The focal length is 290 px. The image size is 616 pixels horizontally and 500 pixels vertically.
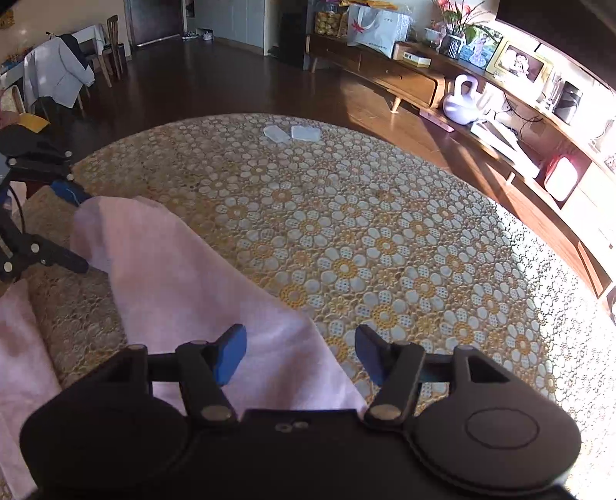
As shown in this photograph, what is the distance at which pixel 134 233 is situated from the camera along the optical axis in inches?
6.73

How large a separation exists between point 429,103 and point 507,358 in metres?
1.47

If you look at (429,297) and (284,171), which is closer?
(429,297)

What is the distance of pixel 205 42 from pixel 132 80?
1.78m

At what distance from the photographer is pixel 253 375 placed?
161mm

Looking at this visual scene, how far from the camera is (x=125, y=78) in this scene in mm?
2078

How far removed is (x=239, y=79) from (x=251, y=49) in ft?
3.83

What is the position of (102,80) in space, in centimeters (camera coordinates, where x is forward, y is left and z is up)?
(205.4, 220.1, 201.5)

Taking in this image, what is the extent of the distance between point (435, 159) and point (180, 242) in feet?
4.49

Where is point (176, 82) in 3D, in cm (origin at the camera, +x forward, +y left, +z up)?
(176.7, 100.0, 143.5)

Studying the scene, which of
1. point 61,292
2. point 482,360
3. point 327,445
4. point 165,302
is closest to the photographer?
point 327,445

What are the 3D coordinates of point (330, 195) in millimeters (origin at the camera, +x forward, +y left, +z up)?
(266, -25, 66)

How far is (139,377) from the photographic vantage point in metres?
0.06

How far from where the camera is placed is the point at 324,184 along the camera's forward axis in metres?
0.28

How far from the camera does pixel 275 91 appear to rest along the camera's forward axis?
1582 millimetres

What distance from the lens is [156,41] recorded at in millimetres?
3542

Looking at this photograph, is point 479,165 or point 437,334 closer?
point 437,334

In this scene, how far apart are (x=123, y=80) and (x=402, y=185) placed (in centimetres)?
315.8

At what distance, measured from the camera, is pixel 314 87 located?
1.65 meters

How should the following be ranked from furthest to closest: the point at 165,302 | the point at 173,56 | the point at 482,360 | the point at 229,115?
the point at 173,56, the point at 229,115, the point at 165,302, the point at 482,360

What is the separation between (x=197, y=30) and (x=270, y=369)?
219.80 inches

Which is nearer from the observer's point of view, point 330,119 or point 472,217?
point 472,217

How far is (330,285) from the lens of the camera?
0.682 ft
